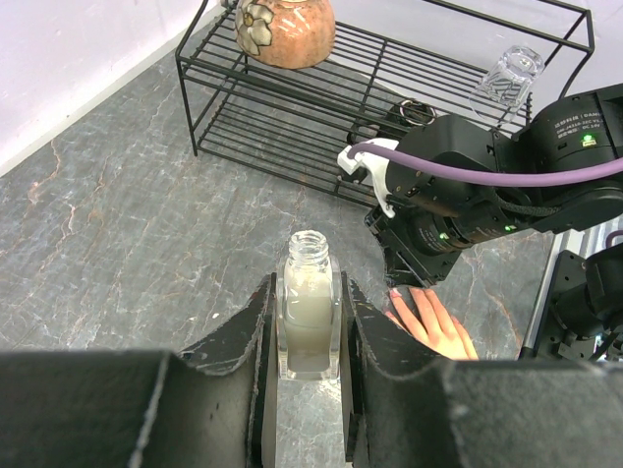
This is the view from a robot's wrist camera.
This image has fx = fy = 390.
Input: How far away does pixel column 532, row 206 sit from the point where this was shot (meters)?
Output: 0.266 meters.
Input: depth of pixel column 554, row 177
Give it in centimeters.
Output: 23.3 centimeters.
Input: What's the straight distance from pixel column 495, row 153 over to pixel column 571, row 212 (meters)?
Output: 0.063 meters.
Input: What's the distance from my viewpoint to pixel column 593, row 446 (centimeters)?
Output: 3.0 centimeters.
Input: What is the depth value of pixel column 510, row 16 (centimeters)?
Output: 56.5 centimeters.
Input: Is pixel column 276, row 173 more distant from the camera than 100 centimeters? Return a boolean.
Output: False
